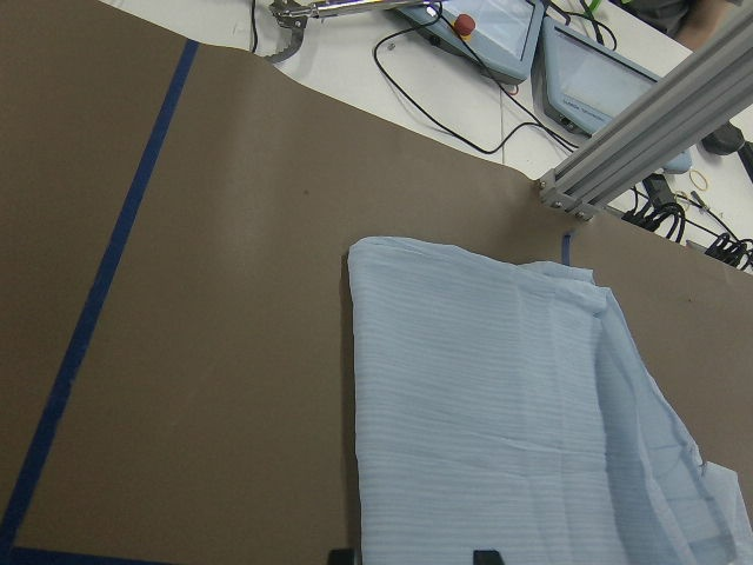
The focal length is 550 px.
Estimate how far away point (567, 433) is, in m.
0.47
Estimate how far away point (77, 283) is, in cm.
34.7
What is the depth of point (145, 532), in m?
0.31
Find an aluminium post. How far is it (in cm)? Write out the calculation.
Position in the image: (646, 130)
Endpoints: (643, 96), (688, 148)
Size in the image = √((688 − 643)² + (148 − 96)²) = 69 px
Physical size ≈ 6.3 cm
Depth = focal length × physical size ÷ size in the image = 550 × 6.3 ÷ 69 = 50.2 cm
